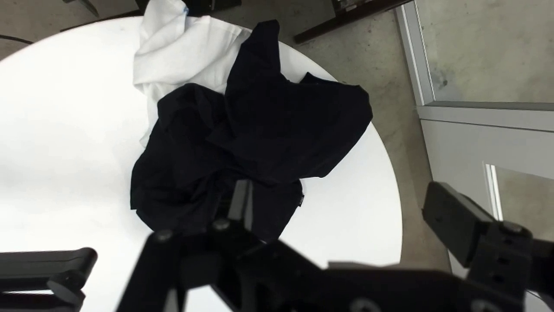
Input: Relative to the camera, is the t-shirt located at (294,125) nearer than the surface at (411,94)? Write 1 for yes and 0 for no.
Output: 1
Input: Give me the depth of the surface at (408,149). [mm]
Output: 1492
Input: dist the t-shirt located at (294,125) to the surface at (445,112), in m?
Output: 1.030
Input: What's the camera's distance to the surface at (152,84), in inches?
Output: 18.2
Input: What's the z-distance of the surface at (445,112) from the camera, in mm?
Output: 1278
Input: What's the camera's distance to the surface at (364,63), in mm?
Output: 1380
